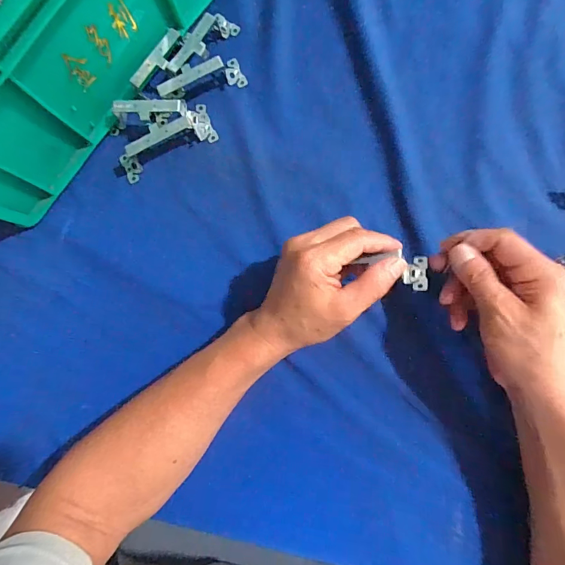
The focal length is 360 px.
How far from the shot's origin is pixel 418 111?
0.355 metres

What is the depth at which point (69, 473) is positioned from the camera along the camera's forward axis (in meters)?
0.283

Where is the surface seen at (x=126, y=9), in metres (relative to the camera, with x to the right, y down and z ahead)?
(-0.142, -0.249, 0.330)

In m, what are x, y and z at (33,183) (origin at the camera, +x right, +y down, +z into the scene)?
(-0.248, -0.099, 0.361)

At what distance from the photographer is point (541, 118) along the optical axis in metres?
0.348

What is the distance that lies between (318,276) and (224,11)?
328mm

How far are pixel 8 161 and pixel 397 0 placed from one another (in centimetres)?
41.0

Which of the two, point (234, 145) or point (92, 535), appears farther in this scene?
point (234, 145)

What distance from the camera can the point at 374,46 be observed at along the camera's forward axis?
0.363 m

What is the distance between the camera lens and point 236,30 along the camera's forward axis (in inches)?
15.34

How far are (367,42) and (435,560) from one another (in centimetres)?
49.9

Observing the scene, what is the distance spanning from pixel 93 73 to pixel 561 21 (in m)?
0.450

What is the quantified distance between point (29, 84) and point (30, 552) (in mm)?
343

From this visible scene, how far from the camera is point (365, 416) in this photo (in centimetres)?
34.8

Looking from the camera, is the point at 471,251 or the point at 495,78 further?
the point at 495,78

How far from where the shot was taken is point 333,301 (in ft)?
0.909

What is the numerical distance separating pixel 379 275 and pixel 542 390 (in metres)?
0.140

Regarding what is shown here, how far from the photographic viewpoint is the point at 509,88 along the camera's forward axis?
35.1 centimetres

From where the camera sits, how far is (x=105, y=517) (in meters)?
0.281

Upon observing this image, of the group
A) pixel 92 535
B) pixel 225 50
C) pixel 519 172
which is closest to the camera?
pixel 92 535

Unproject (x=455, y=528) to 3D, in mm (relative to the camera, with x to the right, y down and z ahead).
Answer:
(152, 217, 319)

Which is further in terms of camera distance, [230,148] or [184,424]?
[230,148]

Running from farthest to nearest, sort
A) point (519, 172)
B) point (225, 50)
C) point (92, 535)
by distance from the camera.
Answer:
point (225, 50)
point (519, 172)
point (92, 535)
